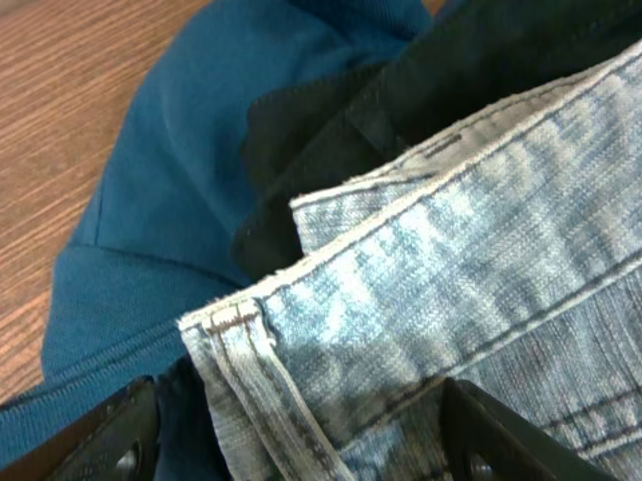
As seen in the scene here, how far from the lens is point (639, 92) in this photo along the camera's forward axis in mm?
96

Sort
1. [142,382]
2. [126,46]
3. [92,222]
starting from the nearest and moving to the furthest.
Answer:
[142,382]
[92,222]
[126,46]

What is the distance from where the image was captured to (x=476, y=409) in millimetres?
79

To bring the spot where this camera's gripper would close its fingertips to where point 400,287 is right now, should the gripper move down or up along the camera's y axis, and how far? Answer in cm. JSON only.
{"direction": "up", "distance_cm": 2.4}

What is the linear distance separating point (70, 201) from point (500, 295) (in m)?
0.168

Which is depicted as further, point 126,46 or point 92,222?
point 126,46

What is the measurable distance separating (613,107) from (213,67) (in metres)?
0.128

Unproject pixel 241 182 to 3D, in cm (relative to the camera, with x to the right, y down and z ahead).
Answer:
(-2.9, -2.1, 15.7)

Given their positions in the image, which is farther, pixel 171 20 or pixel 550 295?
pixel 171 20

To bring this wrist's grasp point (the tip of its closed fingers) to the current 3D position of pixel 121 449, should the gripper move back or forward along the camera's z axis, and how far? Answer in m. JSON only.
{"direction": "back", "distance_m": 0.021}

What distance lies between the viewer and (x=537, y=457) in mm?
62

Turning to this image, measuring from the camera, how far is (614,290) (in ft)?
0.304

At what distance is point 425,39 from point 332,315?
3.92 inches

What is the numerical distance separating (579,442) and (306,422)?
5.6 cm

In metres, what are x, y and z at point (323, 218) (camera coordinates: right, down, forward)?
(0.000, -0.006, 0.109)

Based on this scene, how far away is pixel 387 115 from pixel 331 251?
0.192ft

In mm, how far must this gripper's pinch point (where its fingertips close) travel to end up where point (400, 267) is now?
35

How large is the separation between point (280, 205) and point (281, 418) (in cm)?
5.9

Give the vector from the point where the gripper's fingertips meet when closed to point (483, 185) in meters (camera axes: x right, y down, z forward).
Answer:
(0.038, -0.047, 0.002)

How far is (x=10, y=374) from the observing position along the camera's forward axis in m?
0.152

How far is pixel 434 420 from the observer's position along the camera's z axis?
0.312 ft

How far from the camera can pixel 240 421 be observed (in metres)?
0.094

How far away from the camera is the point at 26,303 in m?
0.161

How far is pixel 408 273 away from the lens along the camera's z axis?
0.095m

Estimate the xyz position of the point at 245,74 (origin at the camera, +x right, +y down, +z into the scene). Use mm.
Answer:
(-28, -62, 161)

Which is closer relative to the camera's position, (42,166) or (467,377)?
(467,377)

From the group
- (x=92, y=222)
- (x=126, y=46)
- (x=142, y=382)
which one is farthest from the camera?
(x=126, y=46)
